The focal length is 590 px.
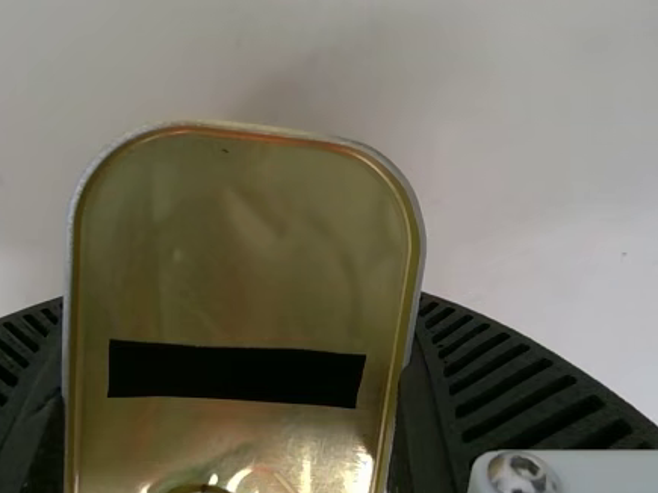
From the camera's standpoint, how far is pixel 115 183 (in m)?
0.09

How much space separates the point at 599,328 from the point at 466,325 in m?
0.08

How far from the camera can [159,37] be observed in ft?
0.48

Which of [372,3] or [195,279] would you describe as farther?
[372,3]

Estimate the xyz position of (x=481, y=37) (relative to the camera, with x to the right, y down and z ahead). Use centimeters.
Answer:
(3.9, -5.4, 15.8)

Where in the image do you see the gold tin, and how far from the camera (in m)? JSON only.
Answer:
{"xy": [227, 250], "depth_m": 0.099}

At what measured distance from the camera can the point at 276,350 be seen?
0.10 metres

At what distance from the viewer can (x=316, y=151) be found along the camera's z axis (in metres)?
0.10

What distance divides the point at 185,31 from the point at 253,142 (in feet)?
0.21

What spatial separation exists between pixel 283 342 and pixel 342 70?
81 mm

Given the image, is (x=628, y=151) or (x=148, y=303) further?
(x=628, y=151)

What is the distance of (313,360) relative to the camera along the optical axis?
0.10m

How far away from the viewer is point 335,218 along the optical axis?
0.334 ft

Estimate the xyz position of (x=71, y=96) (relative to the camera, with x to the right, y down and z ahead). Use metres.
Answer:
(-0.065, -0.038, 0.144)

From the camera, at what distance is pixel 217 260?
99mm

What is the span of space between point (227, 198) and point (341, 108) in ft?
0.22

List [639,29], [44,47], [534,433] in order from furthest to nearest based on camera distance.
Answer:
[639,29] > [44,47] > [534,433]

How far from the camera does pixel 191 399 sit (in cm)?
10.0
